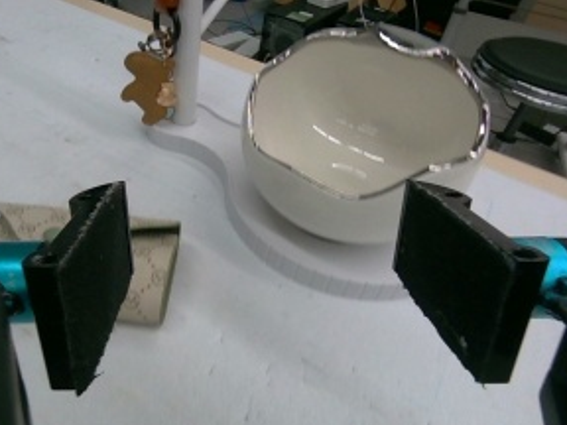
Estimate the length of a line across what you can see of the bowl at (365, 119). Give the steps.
True size: about 12.5 cm
Edge pixels: (266, 197), (458, 60)
Size in the image = sqrt((458 - 266)^2 + (197 - 60)^2) = 236 px
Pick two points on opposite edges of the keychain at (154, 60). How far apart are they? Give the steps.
True size: about 3.4 cm
Edge pixels: (125, 59), (174, 62)
Size in the image = sqrt((174 - 125)^2 + (62 - 59)^2) = 49 px
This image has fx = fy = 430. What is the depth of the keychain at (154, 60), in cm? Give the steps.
Distance = focal length * true size / size in the image = 430 * 3.4 / 49 = 29.8 cm
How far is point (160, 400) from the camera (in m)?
0.20
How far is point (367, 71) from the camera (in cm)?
26.8
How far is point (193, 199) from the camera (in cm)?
29.8
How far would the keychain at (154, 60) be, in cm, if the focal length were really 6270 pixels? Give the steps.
Distance = focal length * true size / size in the image = 6270 * 3.4 / 49 = 435.1 cm
